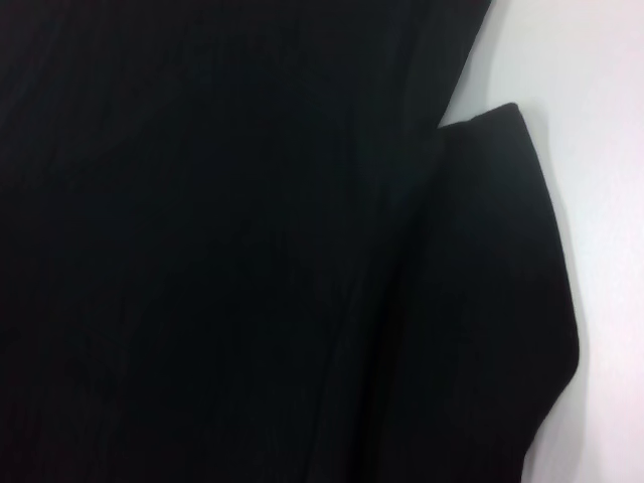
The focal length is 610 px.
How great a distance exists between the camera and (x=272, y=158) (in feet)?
0.937

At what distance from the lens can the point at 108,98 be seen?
342mm

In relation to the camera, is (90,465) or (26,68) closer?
(90,465)

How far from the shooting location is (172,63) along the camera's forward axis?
333 mm

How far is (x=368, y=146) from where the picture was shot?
0.268 m

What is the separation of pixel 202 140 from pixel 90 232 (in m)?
0.075

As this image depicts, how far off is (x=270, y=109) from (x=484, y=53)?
10.2cm

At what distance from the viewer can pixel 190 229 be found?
11.39 inches

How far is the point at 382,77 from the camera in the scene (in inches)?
10.95

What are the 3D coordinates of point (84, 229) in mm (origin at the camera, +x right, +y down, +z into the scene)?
(-125, -7, 314)

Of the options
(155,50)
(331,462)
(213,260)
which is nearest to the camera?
(331,462)

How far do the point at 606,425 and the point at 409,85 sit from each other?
0.158 m

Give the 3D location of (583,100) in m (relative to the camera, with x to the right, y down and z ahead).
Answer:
(0.100, -0.056, 0.241)

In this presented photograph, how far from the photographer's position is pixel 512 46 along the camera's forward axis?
0.855ft

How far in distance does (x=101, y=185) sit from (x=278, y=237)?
0.368ft

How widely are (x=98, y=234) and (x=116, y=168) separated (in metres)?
0.037

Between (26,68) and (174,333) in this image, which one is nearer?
(174,333)

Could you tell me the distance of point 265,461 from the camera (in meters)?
0.240

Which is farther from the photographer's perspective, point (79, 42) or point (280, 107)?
point (79, 42)

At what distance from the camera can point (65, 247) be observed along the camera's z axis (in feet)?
1.030

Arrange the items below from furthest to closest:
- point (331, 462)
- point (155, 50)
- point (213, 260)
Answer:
point (155, 50) → point (213, 260) → point (331, 462)

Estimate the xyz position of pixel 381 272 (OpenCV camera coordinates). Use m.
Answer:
(0.022, 0.012, 0.249)

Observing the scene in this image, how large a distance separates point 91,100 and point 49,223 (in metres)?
0.075
